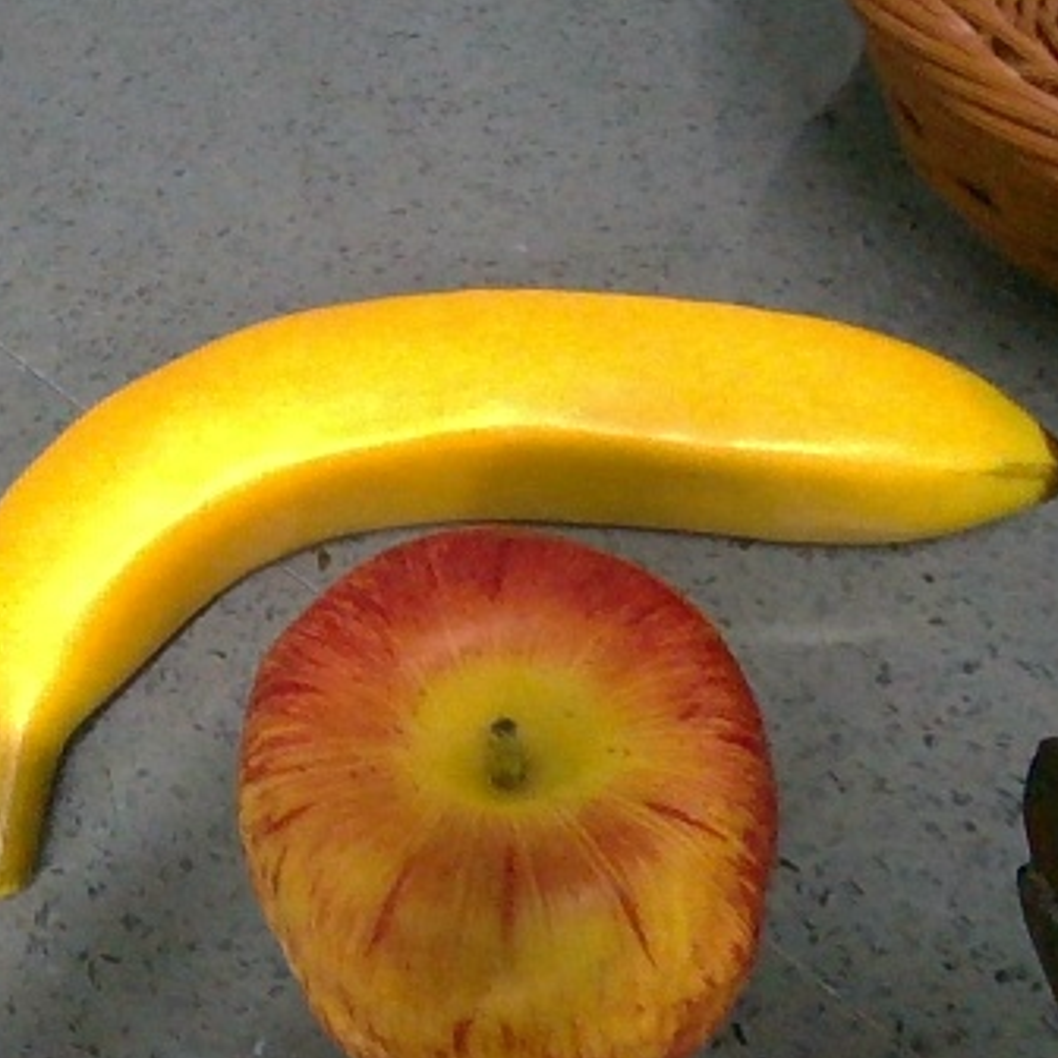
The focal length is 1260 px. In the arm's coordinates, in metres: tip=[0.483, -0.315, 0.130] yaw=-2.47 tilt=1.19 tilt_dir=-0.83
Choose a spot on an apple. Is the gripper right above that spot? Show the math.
Apple: at (505, 810)
Where the gripper would land: (500, 918)
Error right in the picture ≈ 0.001 m
Error up in the picture ≈ 0.013 m
Picture right, in the arm's axes = (cos(yaw), sin(yaw)) = (cos(-2.47), sin(-2.47)) = (-0.783, -0.622)
Picture up, in the arm's axes = (-sin(yaw), cos(yaw)) = (0.622, -0.783)
Move = error right × picture right + error up × picture up = 0.001 × (-0.783, -0.622) + 0.013 × (0.622, -0.783) = (0.007, -0.011) m
Target = tip + move = (0.483, -0.315) + (0.007, -0.011) = (0.490, -0.326) m
Distance to move = √(0.007² + (-0.011)²) = 0.013 m
Lined up (within 0.02 m)? 0.013 < 0.02, so yes
